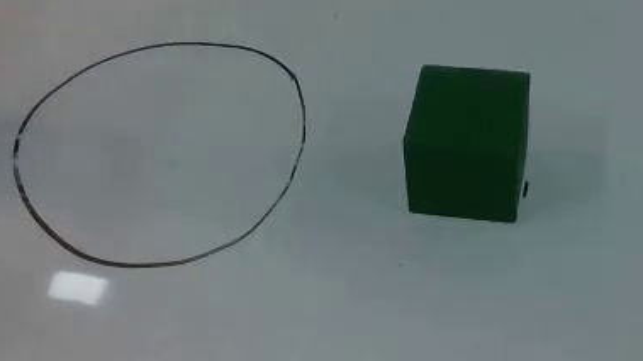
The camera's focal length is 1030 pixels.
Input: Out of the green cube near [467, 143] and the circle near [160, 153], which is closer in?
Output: the green cube
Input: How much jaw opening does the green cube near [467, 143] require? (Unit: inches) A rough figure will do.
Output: 2 in
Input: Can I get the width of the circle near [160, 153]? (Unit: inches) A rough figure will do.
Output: 6 in
